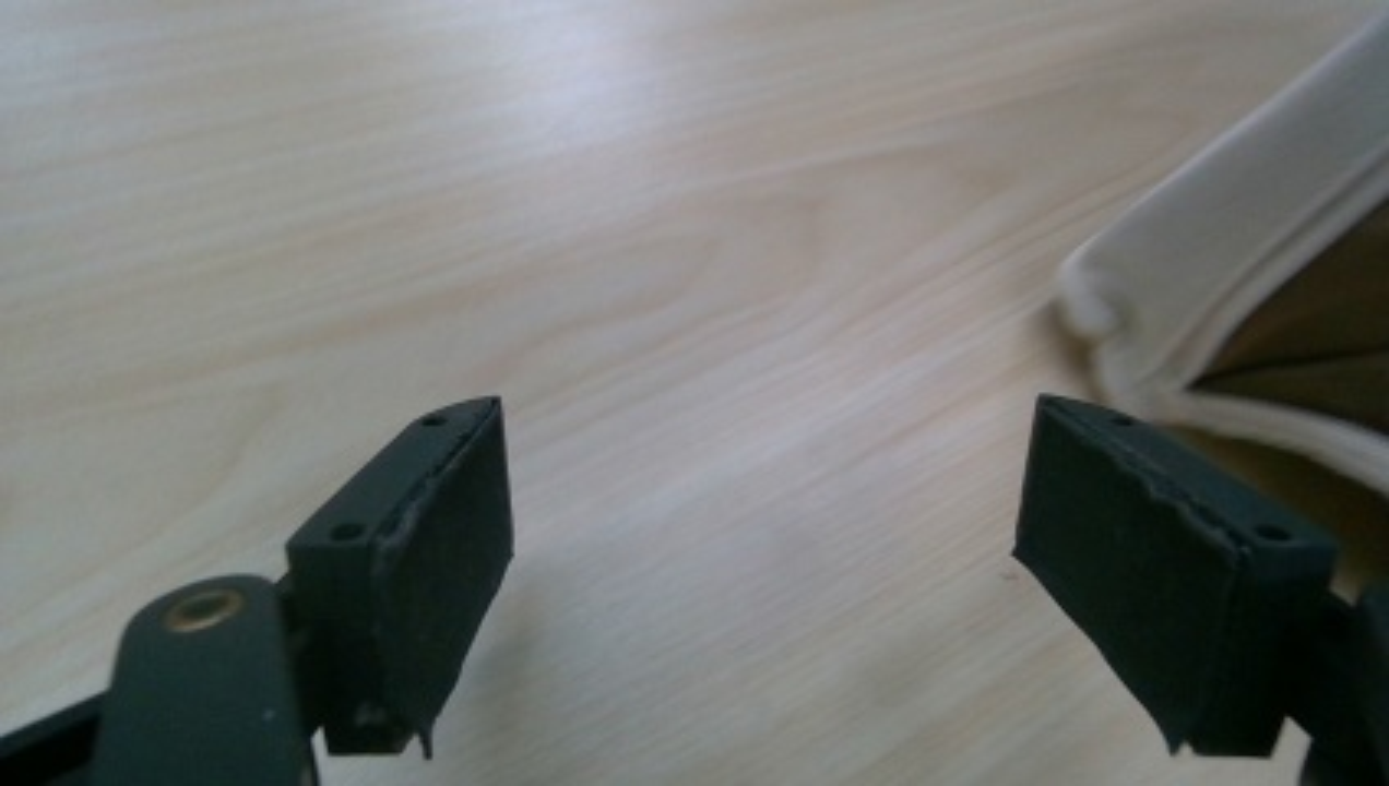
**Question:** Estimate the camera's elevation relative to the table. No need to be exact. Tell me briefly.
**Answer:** It's 13 cm up.

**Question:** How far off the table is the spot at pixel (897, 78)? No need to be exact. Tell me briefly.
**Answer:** Its height is 0 cm.

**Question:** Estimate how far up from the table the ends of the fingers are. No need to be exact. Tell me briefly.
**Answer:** The tips are 3 cm up.

